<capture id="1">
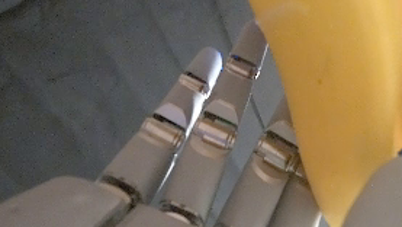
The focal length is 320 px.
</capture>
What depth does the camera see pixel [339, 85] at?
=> about 0.075 m
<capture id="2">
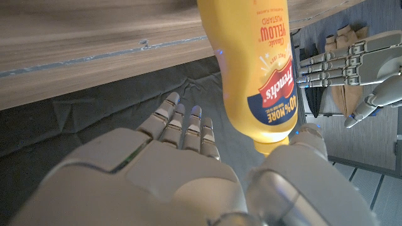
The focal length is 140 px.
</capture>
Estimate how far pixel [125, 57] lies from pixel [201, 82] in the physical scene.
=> about 0.373 m
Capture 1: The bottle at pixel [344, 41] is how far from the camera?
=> about 0.071 m
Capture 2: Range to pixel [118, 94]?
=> about 0.454 m
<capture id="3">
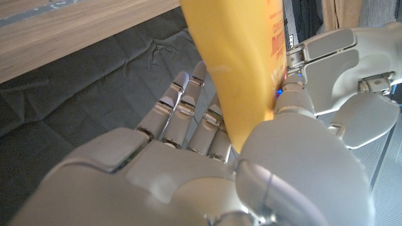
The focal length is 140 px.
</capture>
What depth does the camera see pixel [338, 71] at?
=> about 0.161 m
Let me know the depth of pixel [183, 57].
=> about 0.561 m
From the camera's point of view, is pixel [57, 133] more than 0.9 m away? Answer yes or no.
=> no
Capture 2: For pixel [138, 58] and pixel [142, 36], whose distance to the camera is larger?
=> pixel [138, 58]
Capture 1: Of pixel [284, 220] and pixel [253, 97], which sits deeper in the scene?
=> pixel [253, 97]
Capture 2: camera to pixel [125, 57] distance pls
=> about 0.250 m
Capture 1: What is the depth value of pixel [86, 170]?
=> about 0.535 m
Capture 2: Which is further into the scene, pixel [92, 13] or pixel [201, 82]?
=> pixel [201, 82]
